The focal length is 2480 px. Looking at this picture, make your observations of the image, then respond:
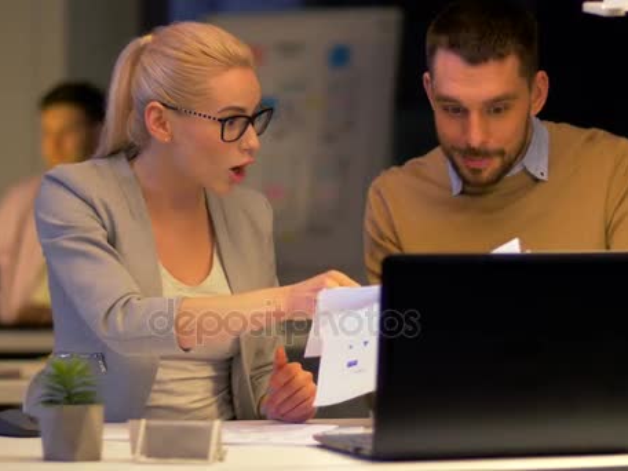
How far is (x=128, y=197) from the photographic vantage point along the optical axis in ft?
15.8

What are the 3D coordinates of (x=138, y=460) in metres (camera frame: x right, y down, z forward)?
(-0.26, 0.33, 3.66)

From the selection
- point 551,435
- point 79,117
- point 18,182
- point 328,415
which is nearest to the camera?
point 551,435

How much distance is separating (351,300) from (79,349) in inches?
40.7

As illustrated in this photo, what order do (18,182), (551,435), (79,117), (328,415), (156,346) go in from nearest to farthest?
(551,435) < (156,346) < (328,415) < (79,117) < (18,182)

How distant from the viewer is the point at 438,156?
5418mm

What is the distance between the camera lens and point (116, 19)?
469 inches

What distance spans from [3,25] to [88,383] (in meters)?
7.95

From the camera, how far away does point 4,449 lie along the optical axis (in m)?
3.94

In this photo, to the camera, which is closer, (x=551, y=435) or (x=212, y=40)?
(x=551, y=435)

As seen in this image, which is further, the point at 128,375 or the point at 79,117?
the point at 79,117

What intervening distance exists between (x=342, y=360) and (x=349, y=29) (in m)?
7.27

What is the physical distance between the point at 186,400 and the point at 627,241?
0.99 m

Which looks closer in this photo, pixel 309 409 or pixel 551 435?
pixel 551 435

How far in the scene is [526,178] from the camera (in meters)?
5.27

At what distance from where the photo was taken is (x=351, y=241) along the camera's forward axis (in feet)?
37.6

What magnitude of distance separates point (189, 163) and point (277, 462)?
4.36 feet

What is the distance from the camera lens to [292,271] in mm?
11594

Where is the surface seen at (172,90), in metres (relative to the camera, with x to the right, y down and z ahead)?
(-0.28, -0.28, 4.84)

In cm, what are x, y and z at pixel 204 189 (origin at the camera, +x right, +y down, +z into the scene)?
(-23, -10, 518)

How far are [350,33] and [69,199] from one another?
6.57m

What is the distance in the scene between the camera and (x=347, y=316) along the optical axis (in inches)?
155

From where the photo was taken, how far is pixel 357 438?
12.6ft
